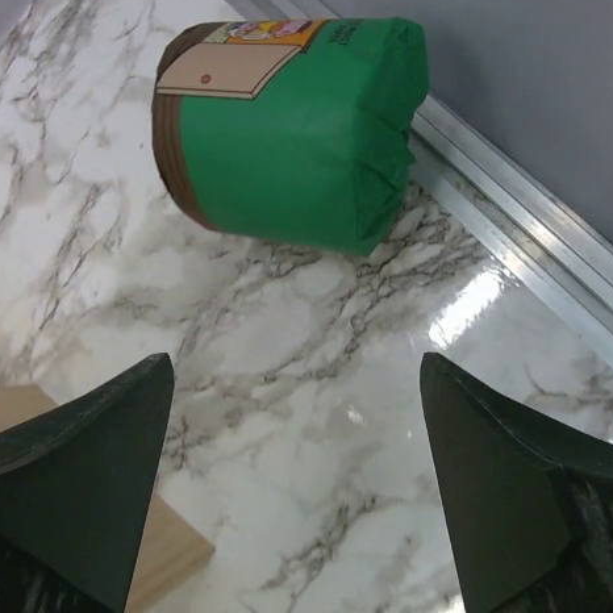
Look at the green bag @ (280, 119): is the marble to its left or its right in the photo?
Options: right | left
left
Vertical direction only, in the image: which way is the green bag @ (280, 119) from the marble, up or down?
Options: down | up
up
Okay, so there's the marble. Is the green bag @ (280, 119) farther from the camera than that, or closer?
Options: farther | closer
closer
Does the width of the green bag @ (280, 119) fall short of 20 centimetres?
Options: No | Yes
Yes
